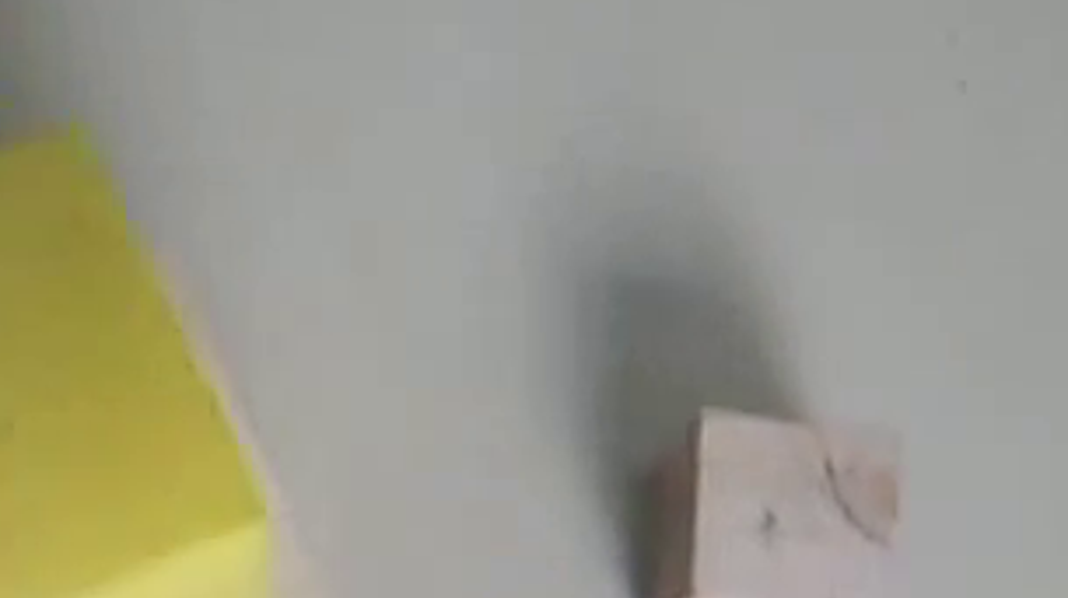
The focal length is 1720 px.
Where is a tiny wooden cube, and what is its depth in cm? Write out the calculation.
Pixel: (775, 508)
Endpoints: (658, 529), (895, 547)
Size in the image = sqrt((895 - 658)^2 + (547 - 529)^2) = 238 px
Actual size ≈ 4.7 cm
Depth = focal length * actual size / size in the image = 1720 * 4.7 / 238 = 34.0 cm
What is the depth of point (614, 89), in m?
0.40
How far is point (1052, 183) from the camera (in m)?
0.41
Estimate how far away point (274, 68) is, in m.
0.39
